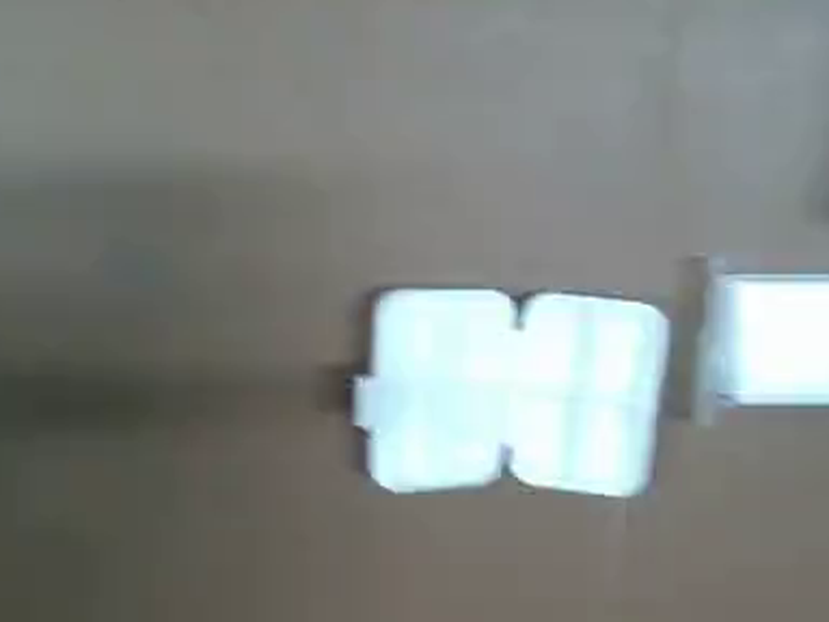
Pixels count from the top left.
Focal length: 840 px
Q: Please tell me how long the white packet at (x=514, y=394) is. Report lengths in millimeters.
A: 170 mm
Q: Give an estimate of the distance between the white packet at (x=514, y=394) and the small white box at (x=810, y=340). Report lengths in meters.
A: 0.163 m
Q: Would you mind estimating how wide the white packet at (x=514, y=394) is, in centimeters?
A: 10.8 cm
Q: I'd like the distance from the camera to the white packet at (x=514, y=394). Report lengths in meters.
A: 0.459 m
